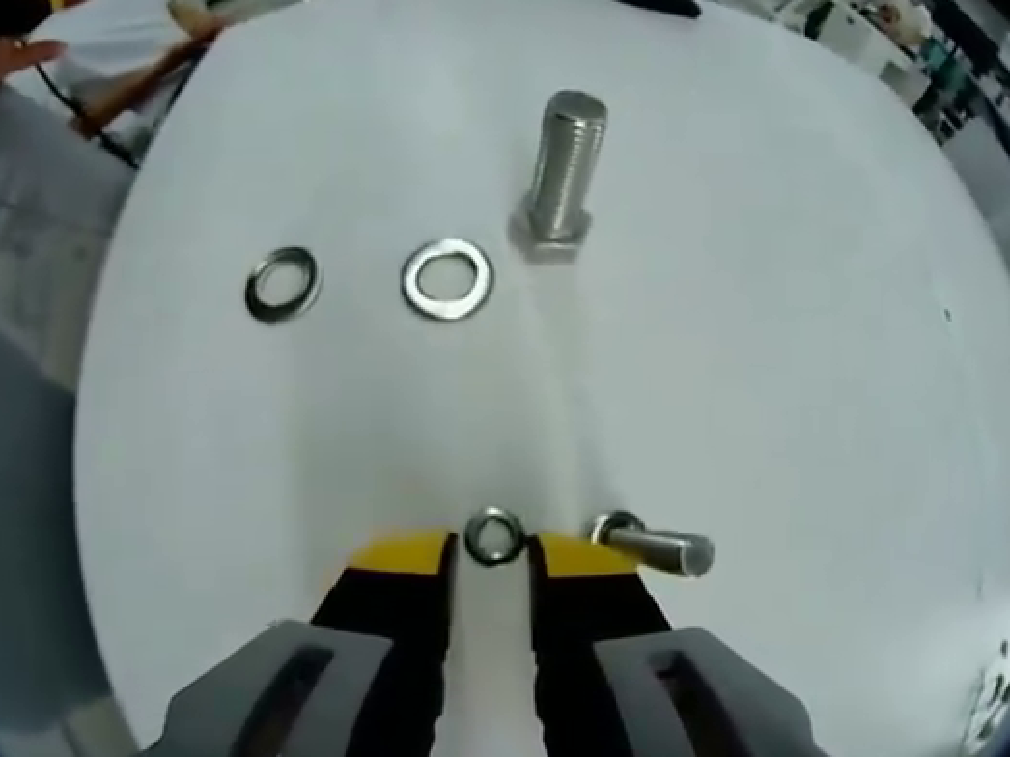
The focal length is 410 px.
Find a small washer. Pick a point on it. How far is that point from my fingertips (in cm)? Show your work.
Where the fingertips would meet: pixel (487, 543), depth ≈ 12.5 cm
Small washer: pixel (447, 309), depth ≈ 14.9 cm
Ahead = object depth − fingertip depth = 14.9 − 12.5 = 2.4 cm
Right of the fingertips ≈ -1.4 cm
Down from the fingertips ≈ -7.9 cm
Total distance = √(ahead² + right² + down²) = √(2.4² + (-1.4)² + (-7.9)²) = 8.4 cm
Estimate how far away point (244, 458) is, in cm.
13.0
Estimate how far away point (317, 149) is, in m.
0.18
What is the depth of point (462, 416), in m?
0.14
